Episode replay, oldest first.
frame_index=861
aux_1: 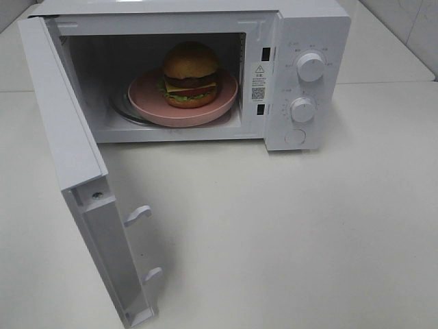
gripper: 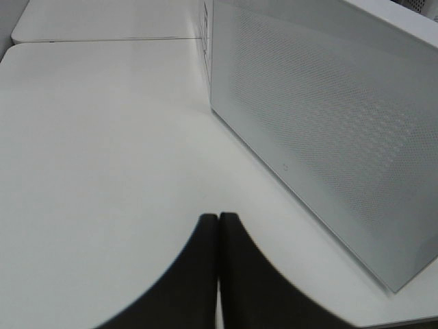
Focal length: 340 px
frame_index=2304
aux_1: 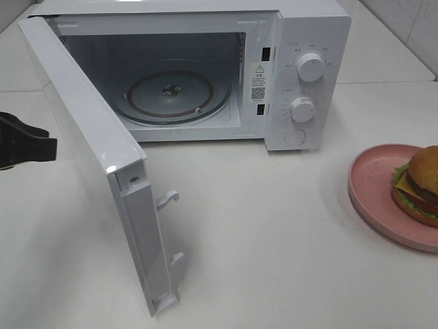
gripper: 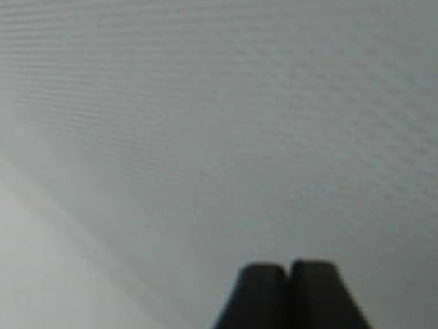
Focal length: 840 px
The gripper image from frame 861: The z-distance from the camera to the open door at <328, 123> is thirty-four centimetres.
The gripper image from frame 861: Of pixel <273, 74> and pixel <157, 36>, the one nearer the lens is pixel <273, 74>.
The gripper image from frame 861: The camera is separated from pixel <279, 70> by thirty-seven centimetres.
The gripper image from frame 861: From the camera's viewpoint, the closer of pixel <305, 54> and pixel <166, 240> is pixel <305, 54>.
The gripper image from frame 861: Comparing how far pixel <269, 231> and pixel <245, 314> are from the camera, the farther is pixel <269, 231>.
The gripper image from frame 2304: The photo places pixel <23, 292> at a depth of twenty-nine centimetres.
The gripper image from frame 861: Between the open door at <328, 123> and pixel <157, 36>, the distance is forty-seven centimetres.
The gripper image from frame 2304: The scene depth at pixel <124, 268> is twenty-nine centimetres.
